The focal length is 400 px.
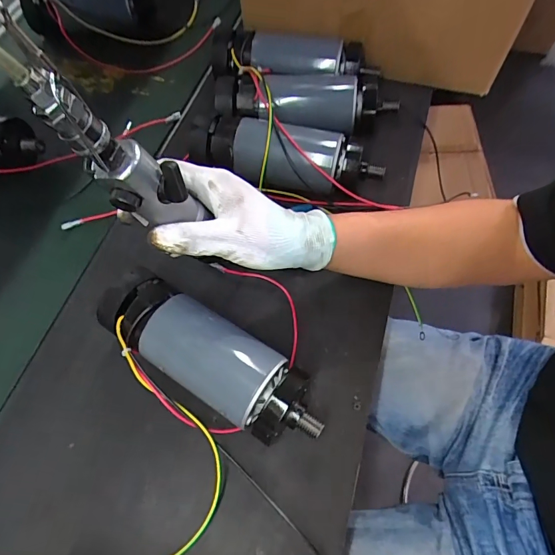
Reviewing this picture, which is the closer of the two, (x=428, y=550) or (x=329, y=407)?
(x=329, y=407)

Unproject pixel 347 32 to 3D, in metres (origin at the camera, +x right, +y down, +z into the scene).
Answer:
(0.099, -0.348, 0.563)

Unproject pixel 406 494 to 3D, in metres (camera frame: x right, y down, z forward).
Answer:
(0.324, 0.544, 0.989)

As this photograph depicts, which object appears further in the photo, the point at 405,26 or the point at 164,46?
the point at 164,46

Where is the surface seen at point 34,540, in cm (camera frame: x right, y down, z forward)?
(-21.2, 22.9, 34.4)

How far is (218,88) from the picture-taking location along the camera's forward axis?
1.749 feet

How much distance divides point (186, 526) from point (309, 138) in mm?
418

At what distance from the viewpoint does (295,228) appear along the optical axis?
1.104 ft

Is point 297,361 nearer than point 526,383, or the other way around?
point 297,361

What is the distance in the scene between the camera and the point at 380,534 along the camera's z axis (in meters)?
0.47

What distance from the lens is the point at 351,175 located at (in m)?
0.47

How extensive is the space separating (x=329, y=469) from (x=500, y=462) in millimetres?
241

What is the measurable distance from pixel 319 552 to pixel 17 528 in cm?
26.6

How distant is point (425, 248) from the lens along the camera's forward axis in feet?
1.25

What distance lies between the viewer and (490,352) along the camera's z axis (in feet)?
1.76

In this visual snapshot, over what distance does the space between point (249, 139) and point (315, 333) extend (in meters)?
0.25

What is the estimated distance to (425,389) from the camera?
0.52 m

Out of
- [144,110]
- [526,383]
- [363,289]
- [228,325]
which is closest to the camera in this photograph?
[228,325]

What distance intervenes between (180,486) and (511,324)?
102.7 centimetres

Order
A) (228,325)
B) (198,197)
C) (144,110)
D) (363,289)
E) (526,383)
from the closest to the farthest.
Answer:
(198,197), (228,325), (363,289), (526,383), (144,110)

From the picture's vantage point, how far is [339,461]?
35.6cm

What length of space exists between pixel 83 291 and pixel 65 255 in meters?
0.06

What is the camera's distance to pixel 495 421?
0.49 m
